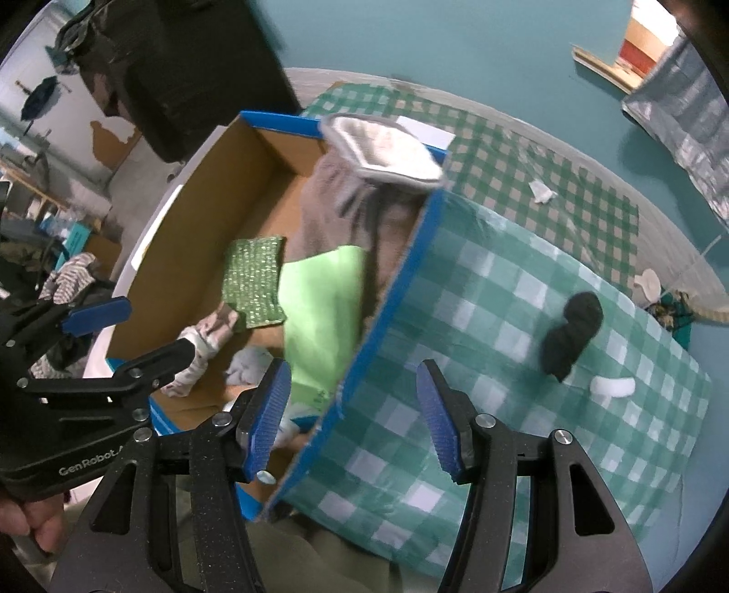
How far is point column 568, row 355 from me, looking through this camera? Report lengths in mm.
196 mm, roughly.
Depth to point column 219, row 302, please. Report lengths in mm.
The depth is 314 mm.
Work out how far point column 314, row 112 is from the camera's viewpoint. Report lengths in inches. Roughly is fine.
Its depth is about 32 in.
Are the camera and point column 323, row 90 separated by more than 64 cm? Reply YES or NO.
YES
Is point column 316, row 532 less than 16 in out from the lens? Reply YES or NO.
YES
